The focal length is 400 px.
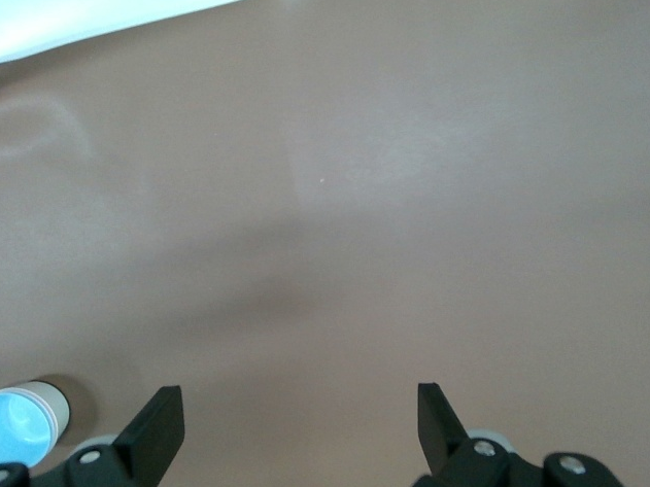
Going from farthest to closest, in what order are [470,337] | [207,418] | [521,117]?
[207,418]
[470,337]
[521,117]

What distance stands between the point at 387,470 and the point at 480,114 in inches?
21.96

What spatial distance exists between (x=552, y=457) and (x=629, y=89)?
623mm

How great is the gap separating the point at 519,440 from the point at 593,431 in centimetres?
11.4

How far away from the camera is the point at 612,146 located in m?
0.55

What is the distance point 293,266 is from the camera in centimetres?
59.0

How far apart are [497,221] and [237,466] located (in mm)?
557

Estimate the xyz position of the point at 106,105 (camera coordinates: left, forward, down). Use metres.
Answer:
(0.312, 0.568, -0.197)

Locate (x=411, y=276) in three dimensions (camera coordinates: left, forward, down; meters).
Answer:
(-0.127, 0.583, 0.048)

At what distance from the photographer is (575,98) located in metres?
0.54

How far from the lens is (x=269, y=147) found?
1.859ft

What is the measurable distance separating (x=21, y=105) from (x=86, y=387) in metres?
0.44

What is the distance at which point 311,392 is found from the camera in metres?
0.62

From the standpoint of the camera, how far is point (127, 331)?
0.61 metres

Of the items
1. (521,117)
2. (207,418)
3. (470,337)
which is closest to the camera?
(521,117)

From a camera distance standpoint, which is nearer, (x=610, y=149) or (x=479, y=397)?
(x=610, y=149)

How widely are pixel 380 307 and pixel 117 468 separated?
51.1cm

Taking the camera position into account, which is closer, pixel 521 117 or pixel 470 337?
pixel 521 117

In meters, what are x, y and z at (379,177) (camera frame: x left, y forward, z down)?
(-0.077, 0.566, -0.093)

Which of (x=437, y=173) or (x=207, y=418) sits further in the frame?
(x=207, y=418)

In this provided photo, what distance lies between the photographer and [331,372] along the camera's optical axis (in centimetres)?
61.0

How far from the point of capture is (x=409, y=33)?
539 millimetres

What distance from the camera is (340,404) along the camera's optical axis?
2.023ft
